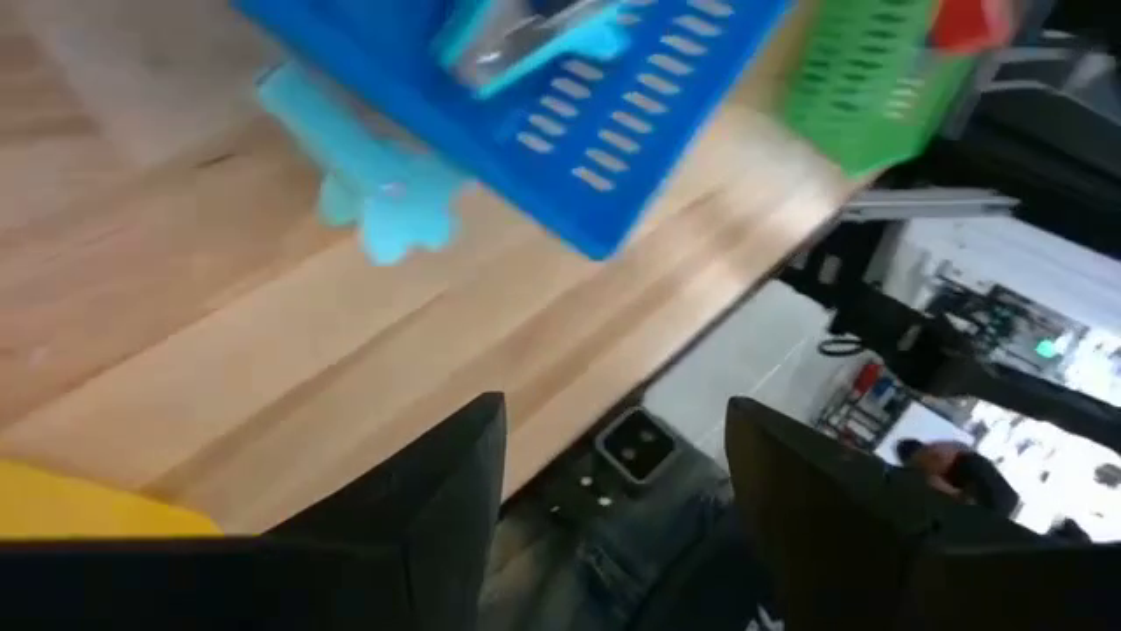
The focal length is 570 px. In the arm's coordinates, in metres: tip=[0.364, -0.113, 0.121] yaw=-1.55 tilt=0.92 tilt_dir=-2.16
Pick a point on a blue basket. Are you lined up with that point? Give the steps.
Blue basket: at (573, 141)
Where the gripper would land, going straight down: (290, 176)
Offset right in the image ≈ 0.078 m
Offset up in the image ≈ -0.005 m (measured in the arm's xy plane; from this camera angle, the point appears above the landing spot)
Image right, in the arm's axes = (cos(yaw), sin(yaw)) = (cos(-1.55), sin(-1.55)) = (0.021, -1.000)
Image up, in the arm's axes = (-sin(yaw), cos(yaw)) = (1.000, 0.021)
Move = offset right × image right + offset up × image up = 0.078 × (0.021, -1.000) + (-0.005) × (1.000, 0.021) = (-0.003, -0.078) m
New position = tip + move = (0.364, -0.113) + (-0.003, -0.078) = (0.361, -0.191) m
Length of the move = √((-0.003)² + (-0.078)²) = 0.078 m
Lined up (within 0.02 m)? 0.078 ≥ 0.02, so no
